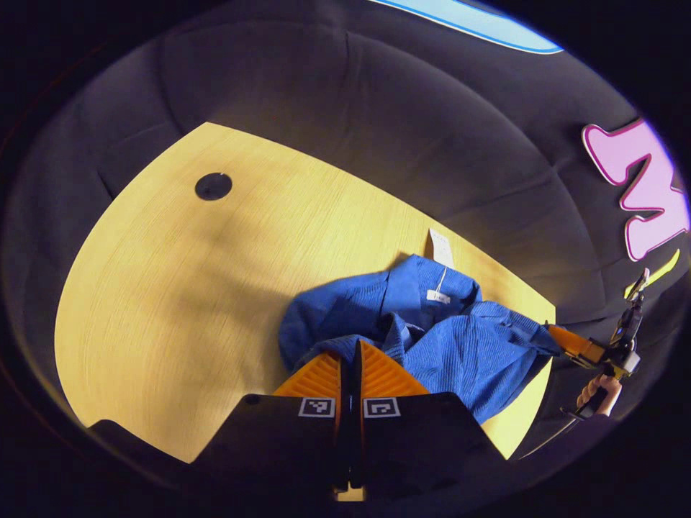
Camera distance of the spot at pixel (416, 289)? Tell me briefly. Roughly 32.2 cm.
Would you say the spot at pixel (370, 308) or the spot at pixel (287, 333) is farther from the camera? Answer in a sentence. The spot at pixel (370, 308), it's more distant.
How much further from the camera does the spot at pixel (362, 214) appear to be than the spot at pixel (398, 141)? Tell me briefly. Looks like 8.0 cm.
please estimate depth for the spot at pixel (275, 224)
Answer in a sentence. I'd say 30.3 cm.
